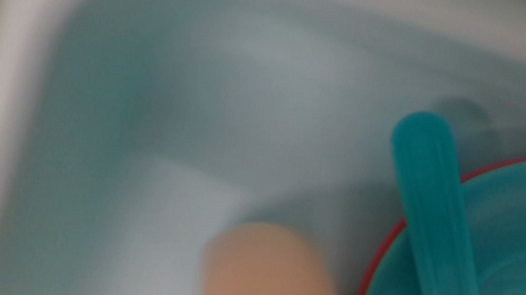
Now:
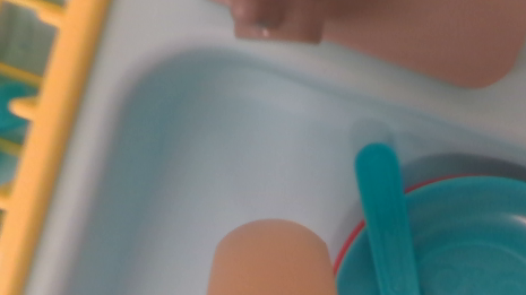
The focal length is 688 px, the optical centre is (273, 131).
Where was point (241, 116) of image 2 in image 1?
[236, 80]
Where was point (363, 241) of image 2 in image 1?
[403, 248]
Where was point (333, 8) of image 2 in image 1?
out of view
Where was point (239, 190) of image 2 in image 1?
[233, 179]
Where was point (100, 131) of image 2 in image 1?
[13, 85]
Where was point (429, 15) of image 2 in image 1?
out of view
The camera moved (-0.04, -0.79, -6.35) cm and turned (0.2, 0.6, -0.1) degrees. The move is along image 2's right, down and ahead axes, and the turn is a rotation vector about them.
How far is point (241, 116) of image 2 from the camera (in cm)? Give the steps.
Same point in image 1: (236, 80)
Lens distortion: small
Corrected for the turn = (236, 80) rotated by (-0.2, -0.6, 0.1) degrees = (229, 82)
Parallax in y = 82 − 116 = -34 px
Pixels from centre = 82 − 131 = -49 px
Depth = (focal length × move down − pixels from centre × move ahead) / parallax = (688 × (-0.79) − (-49) × (-6.35)) / (-34) = (-543.52 − 311.15) / (-34) = -854.67 / (-34) = 25.1 cm
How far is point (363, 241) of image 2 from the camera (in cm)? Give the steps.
Same point in image 1: (403, 248)
Lens distortion: small
Corrected for the turn = (403, 248) rotated by (-0.2, -0.6, 0.1) degrees = (395, 250)
Parallax in x = 395 − 363 = 32 px
Pixels from centre = 395 − 273 = 122 px
Depth = (focal length × move right − pixels from centre × move ahead) / parallax = (688 × (-0.04) − 122 × (-6.35)) / 32 = (-27.52 − (-774.7)) / 32 = 747.18 / 32 = 23.3 cm
